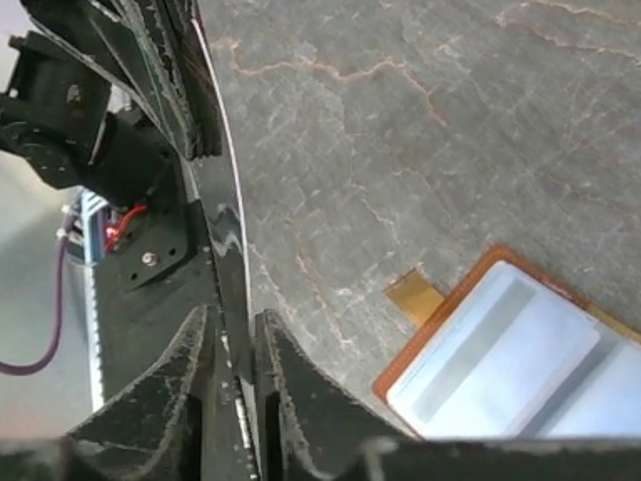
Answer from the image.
What depth does the camera see the spot at pixel (533, 336) at? Give it in inches.
12.7

The spot at pixel (600, 4) is how far from the card holder near (563, 359)? Give it in inches.
8.2

So how far away from us is the card holder near (563, 359) in this picture? Give it in inches.
12.3

Which of the spot at pixel (511, 254) or the spot at pixel (15, 366) is the shorter distance from the camera?
spot at pixel (511, 254)

